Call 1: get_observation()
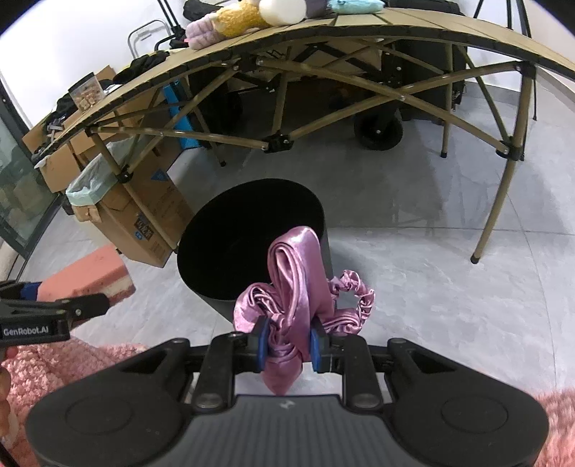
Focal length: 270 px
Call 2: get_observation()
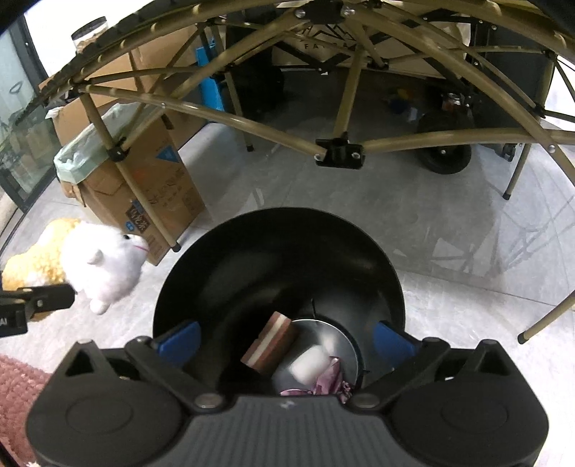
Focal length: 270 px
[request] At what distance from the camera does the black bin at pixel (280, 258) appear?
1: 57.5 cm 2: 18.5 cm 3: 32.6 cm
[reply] 3
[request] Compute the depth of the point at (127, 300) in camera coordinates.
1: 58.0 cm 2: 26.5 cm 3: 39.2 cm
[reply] 1
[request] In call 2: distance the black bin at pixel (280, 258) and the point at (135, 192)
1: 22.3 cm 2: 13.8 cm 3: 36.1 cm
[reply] 3
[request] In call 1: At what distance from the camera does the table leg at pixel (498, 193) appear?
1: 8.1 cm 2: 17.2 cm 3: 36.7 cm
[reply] 3
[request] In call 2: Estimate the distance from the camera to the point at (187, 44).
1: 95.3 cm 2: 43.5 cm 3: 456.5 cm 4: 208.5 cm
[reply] 2
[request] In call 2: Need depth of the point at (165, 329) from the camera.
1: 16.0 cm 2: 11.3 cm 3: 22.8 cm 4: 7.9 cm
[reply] 3
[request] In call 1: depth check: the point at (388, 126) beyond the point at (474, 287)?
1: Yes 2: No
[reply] 1
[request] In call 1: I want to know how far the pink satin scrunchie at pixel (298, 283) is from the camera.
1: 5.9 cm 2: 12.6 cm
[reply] 2
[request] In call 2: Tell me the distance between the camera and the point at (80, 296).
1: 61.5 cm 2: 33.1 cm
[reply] 1
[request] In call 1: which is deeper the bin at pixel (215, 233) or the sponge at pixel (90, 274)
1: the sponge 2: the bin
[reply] 2
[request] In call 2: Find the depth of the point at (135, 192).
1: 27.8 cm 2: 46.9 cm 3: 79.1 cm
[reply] 2
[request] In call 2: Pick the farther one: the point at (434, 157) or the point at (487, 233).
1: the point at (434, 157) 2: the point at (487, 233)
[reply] 1
